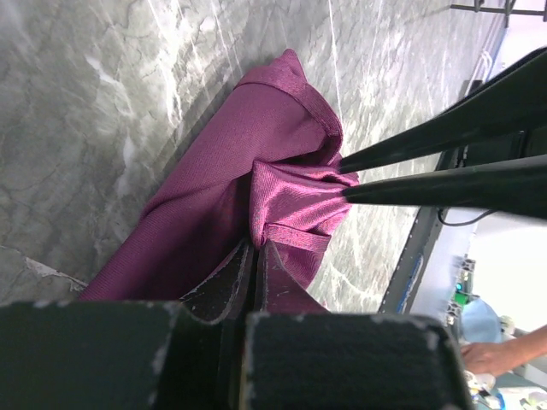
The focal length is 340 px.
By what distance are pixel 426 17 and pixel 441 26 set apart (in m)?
0.05

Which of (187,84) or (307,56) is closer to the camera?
(187,84)

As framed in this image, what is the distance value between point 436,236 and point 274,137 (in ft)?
1.39

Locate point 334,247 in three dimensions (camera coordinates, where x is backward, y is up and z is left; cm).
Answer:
(-23.6, -2.8, -4.4)

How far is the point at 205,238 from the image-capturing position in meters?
0.13

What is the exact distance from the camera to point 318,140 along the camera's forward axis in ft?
0.48

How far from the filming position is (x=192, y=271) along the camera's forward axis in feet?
0.42

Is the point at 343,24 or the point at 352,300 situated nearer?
the point at 343,24

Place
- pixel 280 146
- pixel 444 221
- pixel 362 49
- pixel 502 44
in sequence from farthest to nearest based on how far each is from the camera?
1. pixel 502 44
2. pixel 444 221
3. pixel 362 49
4. pixel 280 146

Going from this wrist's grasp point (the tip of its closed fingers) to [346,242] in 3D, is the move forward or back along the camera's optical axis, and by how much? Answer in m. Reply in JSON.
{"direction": "forward", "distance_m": 0.101}

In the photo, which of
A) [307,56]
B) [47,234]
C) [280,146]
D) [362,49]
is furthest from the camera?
[362,49]

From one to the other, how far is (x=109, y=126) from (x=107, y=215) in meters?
0.03

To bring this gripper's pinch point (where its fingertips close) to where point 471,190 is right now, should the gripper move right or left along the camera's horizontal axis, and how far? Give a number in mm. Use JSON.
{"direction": "right", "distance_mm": 57}

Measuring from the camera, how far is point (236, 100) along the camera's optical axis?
121mm

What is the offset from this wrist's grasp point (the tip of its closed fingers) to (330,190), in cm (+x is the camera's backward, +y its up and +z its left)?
(0.0, 2.5, -3.2)

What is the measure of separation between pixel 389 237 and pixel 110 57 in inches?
11.49

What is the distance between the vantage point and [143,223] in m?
0.11

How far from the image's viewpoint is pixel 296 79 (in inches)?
5.01

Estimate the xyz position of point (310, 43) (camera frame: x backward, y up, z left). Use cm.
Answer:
(-16.6, 8.2, -1.9)

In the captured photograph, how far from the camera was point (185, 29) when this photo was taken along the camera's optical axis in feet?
0.37

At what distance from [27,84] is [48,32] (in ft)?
0.05

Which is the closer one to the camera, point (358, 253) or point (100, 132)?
point (100, 132)

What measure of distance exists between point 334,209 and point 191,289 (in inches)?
2.87

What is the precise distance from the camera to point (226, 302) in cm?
7.9

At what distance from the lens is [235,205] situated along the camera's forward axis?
0.443 ft

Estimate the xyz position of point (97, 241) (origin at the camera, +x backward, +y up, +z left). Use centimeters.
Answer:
(-10.4, -1.1, 5.5)

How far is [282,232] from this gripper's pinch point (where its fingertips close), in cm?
1.3
